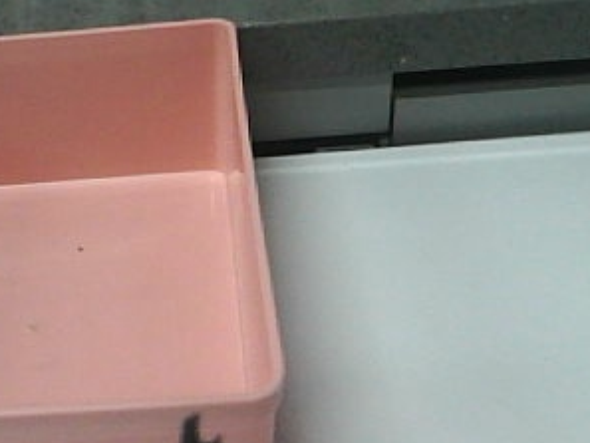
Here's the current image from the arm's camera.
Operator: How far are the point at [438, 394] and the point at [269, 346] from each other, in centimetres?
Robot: 14.9
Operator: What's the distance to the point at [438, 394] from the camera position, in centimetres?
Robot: 47.3
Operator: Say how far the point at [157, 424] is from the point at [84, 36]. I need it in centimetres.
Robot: 30.7
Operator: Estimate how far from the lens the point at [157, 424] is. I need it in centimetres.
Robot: 32.9
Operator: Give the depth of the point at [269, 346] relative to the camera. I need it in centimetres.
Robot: 35.0
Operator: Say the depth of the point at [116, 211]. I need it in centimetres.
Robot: 59.2
